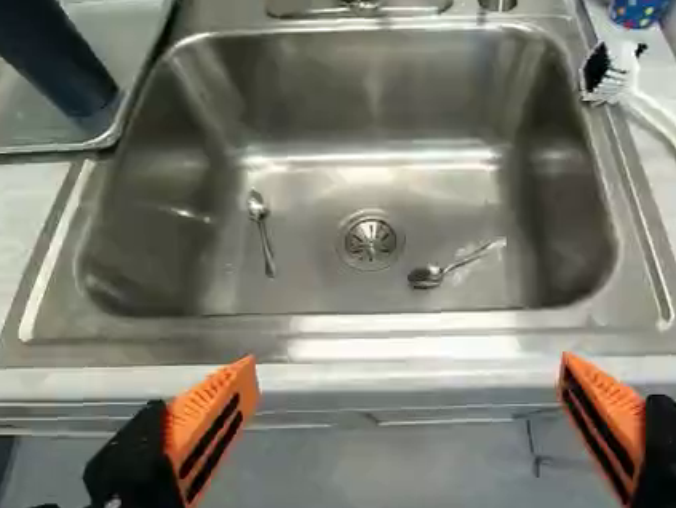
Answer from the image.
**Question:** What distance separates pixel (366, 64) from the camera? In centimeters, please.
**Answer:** Roughly 57.2 cm

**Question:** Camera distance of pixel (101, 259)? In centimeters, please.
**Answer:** Roughly 45.2 cm

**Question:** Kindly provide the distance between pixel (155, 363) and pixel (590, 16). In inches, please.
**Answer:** Roughly 25.9 in

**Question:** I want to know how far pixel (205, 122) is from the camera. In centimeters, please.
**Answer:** Roughly 64.4 cm

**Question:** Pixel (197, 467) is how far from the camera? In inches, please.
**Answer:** Roughly 5.4 in

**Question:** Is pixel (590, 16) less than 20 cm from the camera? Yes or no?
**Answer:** No

